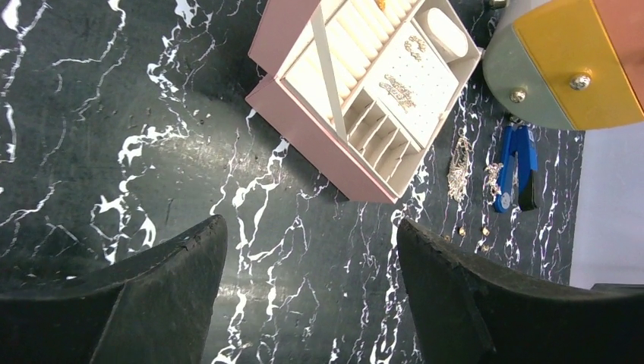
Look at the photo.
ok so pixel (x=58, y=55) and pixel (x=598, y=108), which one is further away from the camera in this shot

Pixel (x=598, y=108)

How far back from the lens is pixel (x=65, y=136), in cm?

26.1 centimeters

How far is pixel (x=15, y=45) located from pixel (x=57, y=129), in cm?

6.6 centimeters

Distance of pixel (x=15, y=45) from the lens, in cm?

24.6 centimeters

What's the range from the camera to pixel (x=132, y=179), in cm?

28.6 centimeters

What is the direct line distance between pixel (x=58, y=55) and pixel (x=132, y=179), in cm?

11.1 centimeters

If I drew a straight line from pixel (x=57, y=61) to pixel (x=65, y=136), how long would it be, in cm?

6.0 centimeters

